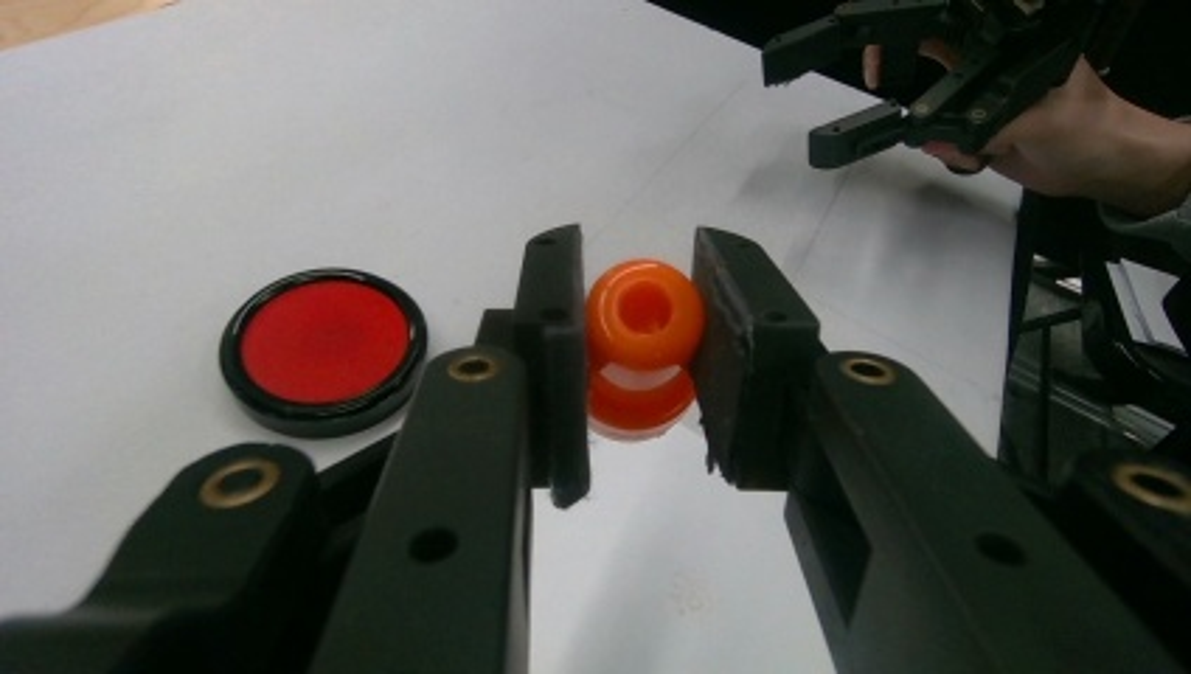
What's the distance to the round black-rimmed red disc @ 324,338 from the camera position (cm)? Maybe 21.5 cm.
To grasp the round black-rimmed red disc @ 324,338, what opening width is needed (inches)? Somewhere near 2.6 in.
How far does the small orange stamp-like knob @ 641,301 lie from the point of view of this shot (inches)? About 4.1 in.
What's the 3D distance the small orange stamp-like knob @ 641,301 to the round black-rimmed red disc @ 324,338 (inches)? Just about 6.0 in.
